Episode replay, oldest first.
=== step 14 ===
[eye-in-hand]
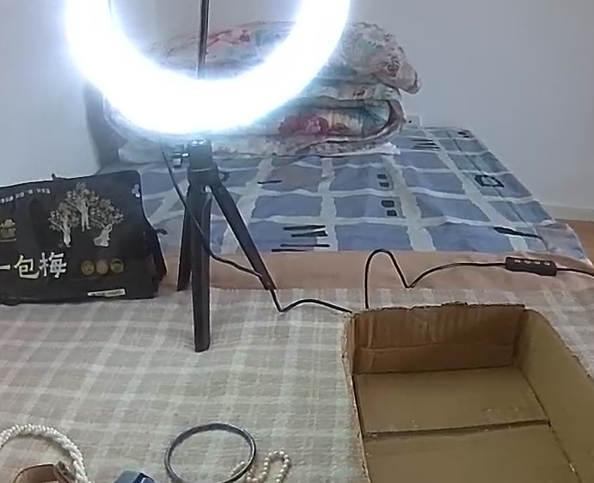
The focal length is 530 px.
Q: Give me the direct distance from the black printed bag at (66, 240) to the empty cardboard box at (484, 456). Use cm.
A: approx. 50.5 cm
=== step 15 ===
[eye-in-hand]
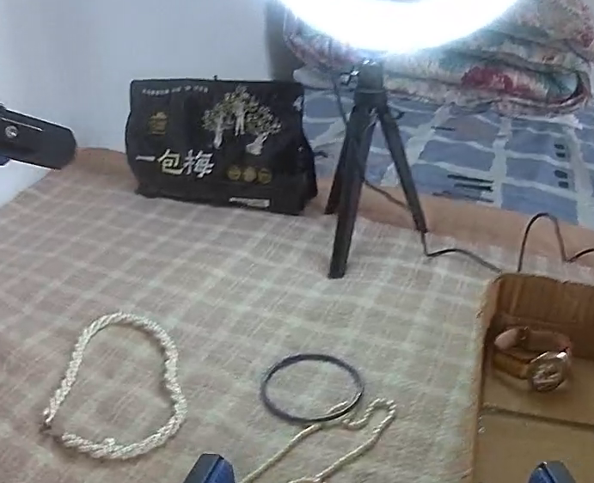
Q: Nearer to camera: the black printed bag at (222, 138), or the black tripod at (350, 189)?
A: the black tripod
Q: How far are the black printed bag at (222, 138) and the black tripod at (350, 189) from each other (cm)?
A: approx. 18.7 cm
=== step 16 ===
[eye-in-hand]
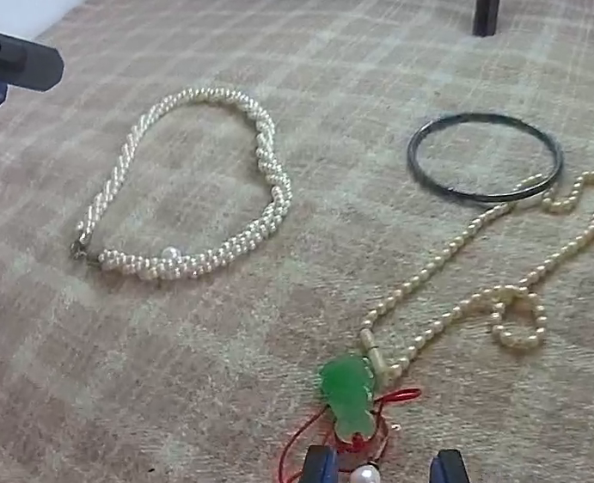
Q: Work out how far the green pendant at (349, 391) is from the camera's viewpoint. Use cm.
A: approx. 15.7 cm
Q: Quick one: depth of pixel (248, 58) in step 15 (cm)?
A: approx. 119.8 cm
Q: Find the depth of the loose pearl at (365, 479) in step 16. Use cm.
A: approx. 13.6 cm
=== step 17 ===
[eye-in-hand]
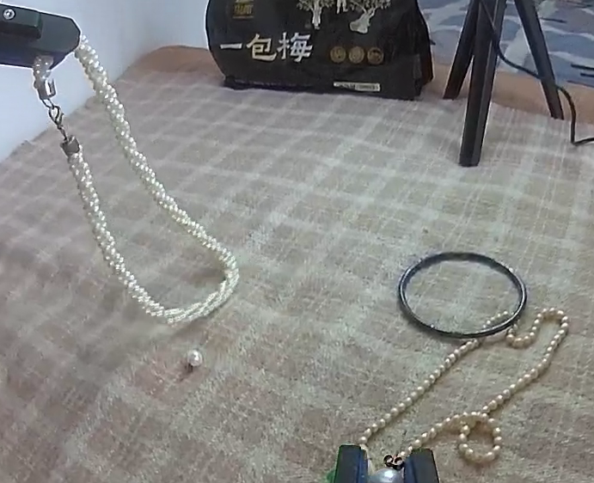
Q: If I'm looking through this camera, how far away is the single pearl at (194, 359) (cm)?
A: approx. 26.8 cm
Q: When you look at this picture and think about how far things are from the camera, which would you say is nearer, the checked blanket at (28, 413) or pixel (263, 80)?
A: the checked blanket at (28, 413)
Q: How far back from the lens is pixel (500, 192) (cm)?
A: approx. 35.0 cm
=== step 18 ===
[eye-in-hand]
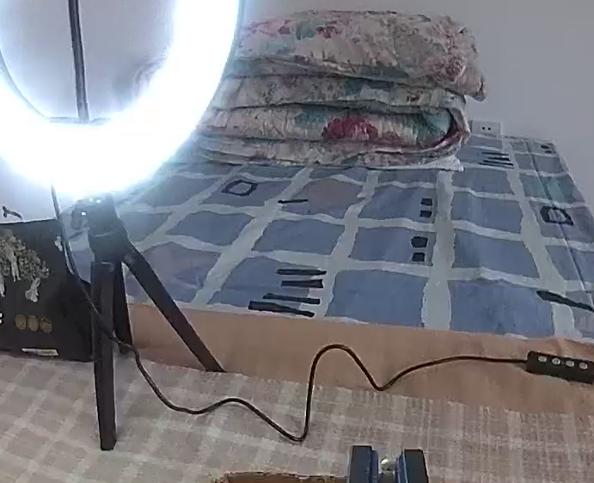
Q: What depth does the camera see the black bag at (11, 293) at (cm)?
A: approx. 50.7 cm
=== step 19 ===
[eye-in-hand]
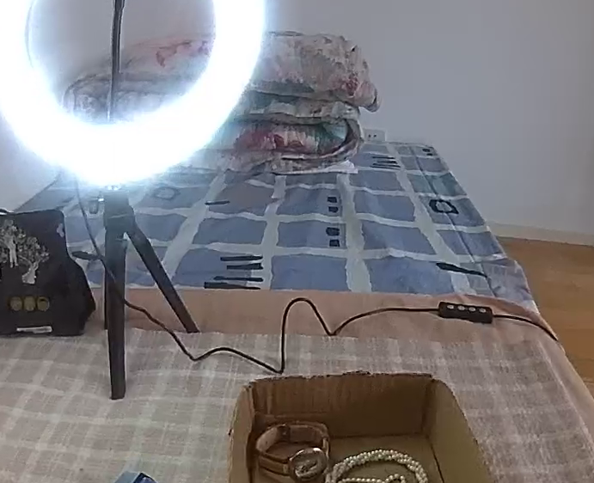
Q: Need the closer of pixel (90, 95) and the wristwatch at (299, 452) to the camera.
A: the wristwatch at (299, 452)
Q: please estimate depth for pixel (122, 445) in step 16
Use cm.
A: approx. 16.3 cm
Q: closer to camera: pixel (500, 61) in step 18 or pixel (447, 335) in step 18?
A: pixel (447, 335) in step 18
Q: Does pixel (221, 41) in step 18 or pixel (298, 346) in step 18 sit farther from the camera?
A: pixel (298, 346) in step 18
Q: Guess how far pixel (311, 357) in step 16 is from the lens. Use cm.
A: approx. 17.2 cm
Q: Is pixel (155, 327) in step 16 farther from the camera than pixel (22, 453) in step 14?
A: no
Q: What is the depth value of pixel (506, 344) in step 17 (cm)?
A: approx. 24.7 cm
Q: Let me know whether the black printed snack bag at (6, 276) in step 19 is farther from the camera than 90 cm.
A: no
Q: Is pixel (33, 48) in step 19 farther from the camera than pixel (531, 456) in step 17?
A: yes
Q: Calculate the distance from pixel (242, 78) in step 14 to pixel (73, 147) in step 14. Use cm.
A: approx. 85.6 cm
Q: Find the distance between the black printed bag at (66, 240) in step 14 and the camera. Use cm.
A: approx. 59.1 cm
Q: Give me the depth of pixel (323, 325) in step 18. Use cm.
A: approx. 54.0 cm
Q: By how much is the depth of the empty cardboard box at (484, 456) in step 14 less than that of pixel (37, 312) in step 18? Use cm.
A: 15.5 cm
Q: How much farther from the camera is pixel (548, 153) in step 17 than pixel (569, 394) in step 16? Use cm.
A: 24.9 cm
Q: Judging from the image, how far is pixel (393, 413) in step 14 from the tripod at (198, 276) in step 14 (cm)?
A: approx. 23.7 cm
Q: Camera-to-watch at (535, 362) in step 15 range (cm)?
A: approx. 32.4 cm
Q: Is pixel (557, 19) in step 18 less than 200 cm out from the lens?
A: yes
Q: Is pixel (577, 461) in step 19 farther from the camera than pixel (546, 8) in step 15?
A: no
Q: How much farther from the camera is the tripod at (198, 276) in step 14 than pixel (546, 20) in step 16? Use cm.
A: 19.3 cm
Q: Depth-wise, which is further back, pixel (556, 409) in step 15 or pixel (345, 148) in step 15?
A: pixel (345, 148) in step 15
